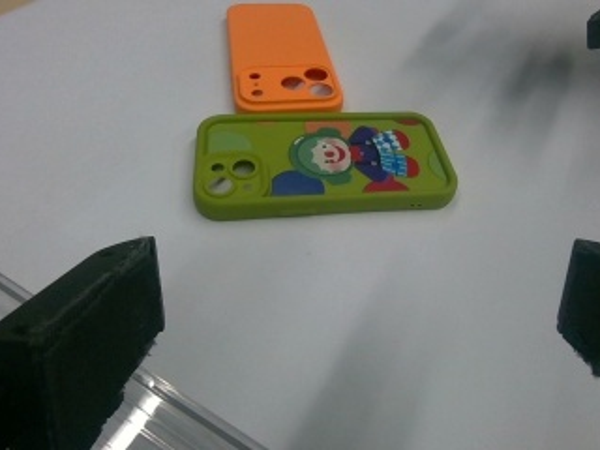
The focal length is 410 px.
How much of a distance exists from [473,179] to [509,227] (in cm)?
3.9

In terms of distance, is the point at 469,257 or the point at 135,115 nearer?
the point at 469,257

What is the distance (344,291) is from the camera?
0.192 meters

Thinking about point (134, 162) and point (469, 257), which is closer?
point (469, 257)

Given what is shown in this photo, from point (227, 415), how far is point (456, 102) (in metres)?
0.256

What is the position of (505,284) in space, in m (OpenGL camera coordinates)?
(0.103, -0.030, -0.198)

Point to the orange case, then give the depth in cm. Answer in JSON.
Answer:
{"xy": [280, 57], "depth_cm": 29.8}

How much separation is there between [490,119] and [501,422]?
20.6 cm

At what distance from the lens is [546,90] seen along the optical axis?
308mm

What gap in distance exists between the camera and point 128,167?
0.235 metres

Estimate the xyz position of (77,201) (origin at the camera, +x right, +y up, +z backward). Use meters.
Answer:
(-0.116, 0.012, -0.218)

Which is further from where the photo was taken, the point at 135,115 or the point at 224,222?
the point at 135,115

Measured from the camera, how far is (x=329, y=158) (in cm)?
22.9

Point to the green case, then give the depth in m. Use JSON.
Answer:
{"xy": [325, 167], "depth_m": 0.224}

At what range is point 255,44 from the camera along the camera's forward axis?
30.7 cm

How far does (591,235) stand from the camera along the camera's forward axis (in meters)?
0.220

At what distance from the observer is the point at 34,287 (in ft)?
0.612

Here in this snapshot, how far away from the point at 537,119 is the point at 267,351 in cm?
25.4

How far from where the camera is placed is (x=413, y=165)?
229 mm
